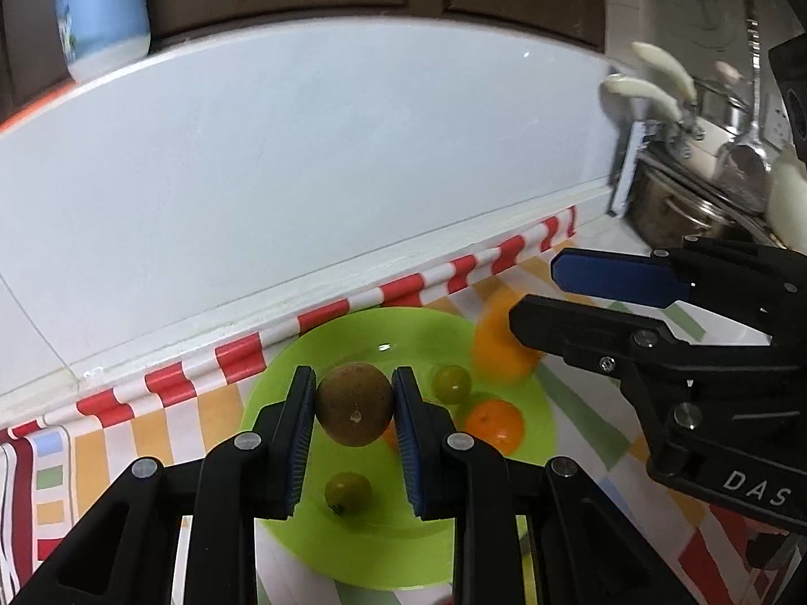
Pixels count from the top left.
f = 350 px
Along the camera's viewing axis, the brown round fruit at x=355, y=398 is 10.2 centimeters out.
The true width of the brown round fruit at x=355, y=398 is 2.6 centimeters.
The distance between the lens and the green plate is 16.0 centimeters.
